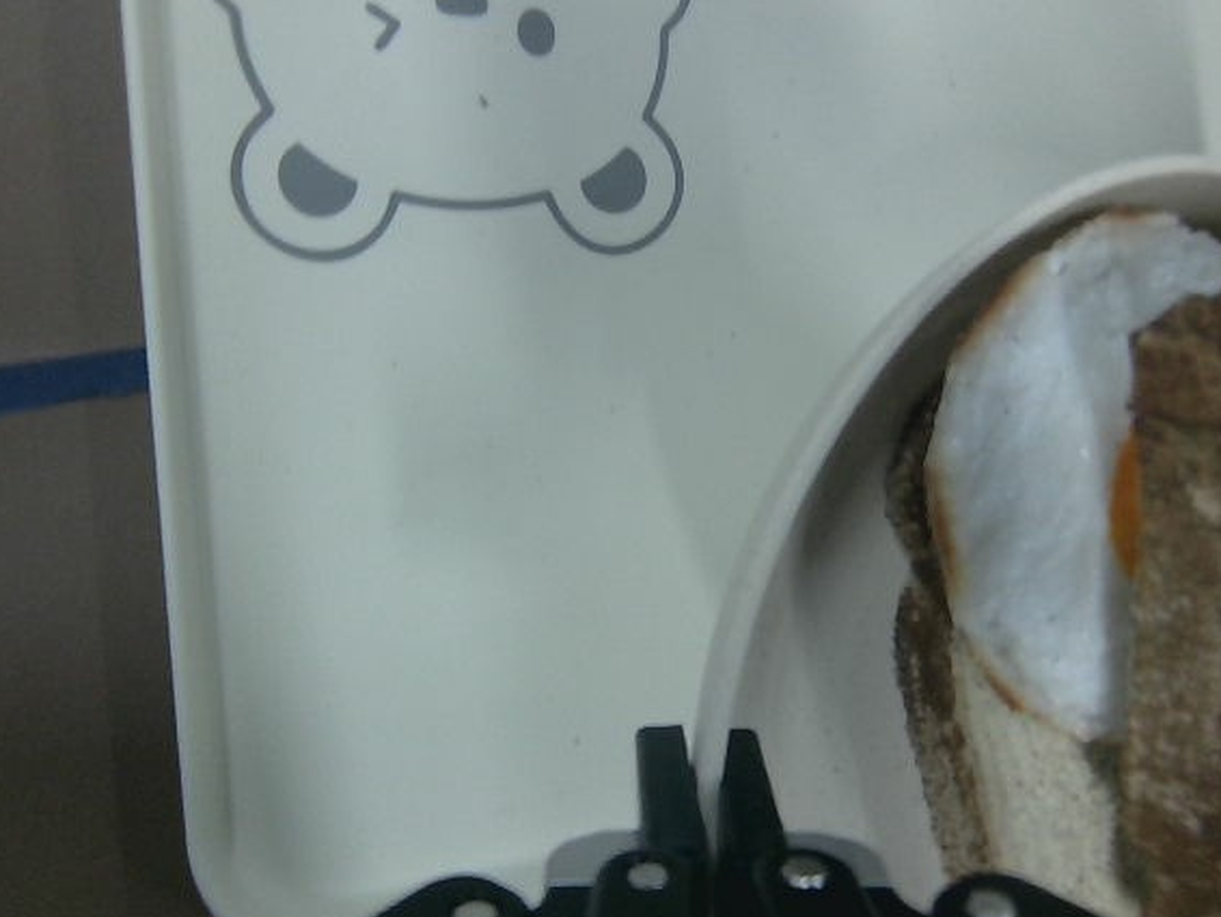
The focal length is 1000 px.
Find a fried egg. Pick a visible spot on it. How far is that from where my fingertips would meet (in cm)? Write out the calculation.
Where the fingertips would meet: at (693, 794), depth ≈ 16.0 cm
Fried egg: at (1030, 454), depth ≈ 16.5 cm
Forward = object depth − fingertip depth = 16.5 − 16.0 = 0.5 cm
Right of the fingertips ≈ 5.6 cm
Down from the fingertips ≈ -5.4 cm
Distance = √(forward² + right² + down²) = √(0.5² + 5.6² + (-5.4)²) = 7.8 cm
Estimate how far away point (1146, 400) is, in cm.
15.0
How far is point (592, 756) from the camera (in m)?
0.25
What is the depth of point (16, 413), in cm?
21.0
